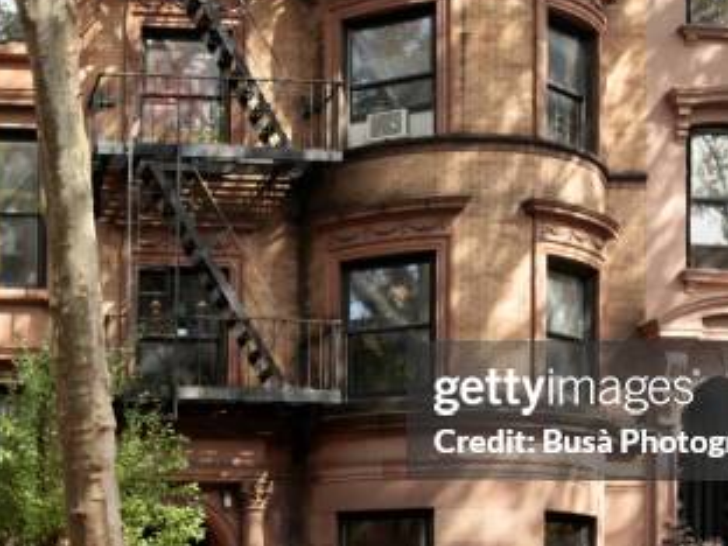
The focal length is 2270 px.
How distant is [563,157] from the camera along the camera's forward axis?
26.0 metres

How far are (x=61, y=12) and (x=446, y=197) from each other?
1035 cm

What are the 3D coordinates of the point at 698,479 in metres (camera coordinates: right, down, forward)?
(4.06, 2.50, 27.66)

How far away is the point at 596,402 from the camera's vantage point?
86.1 ft

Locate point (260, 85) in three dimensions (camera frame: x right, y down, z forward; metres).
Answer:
(-1.22, -2.20, 26.55)

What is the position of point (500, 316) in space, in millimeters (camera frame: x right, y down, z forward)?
(1524, 482, 25405)

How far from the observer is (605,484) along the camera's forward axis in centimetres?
2665

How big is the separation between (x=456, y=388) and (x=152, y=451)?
3.64 meters

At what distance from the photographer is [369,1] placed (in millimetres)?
26315

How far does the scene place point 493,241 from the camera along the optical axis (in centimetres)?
2550

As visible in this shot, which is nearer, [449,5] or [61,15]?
[61,15]

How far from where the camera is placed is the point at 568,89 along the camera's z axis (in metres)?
26.7

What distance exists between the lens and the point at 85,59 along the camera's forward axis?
2661 centimetres

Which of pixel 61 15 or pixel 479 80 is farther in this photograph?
pixel 479 80

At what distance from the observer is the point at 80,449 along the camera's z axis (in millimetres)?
14933

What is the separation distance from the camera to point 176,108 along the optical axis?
26761mm

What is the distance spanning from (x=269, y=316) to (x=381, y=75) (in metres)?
3.09

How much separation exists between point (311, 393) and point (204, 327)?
6.40 feet

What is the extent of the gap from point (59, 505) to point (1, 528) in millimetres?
847

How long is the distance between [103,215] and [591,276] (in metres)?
5.75
